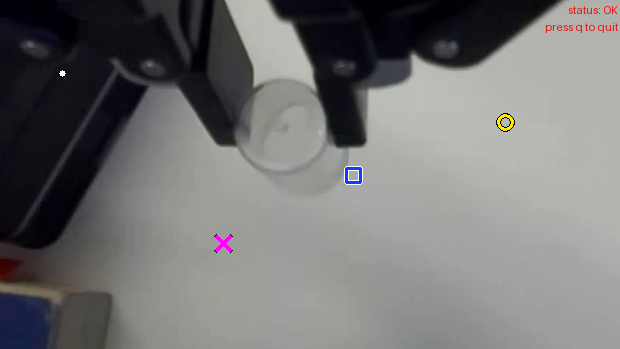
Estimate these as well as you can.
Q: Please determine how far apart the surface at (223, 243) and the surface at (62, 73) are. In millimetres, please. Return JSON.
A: {"estimate_mm": 104}
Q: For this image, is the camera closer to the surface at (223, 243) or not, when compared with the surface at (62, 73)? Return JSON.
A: {"estimate": false}
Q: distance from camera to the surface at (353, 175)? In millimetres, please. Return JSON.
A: {"estimate_mm": 345}
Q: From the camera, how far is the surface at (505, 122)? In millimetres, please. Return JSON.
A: {"estimate_mm": 340}
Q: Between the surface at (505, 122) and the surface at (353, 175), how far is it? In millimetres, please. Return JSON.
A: {"estimate_mm": 80}
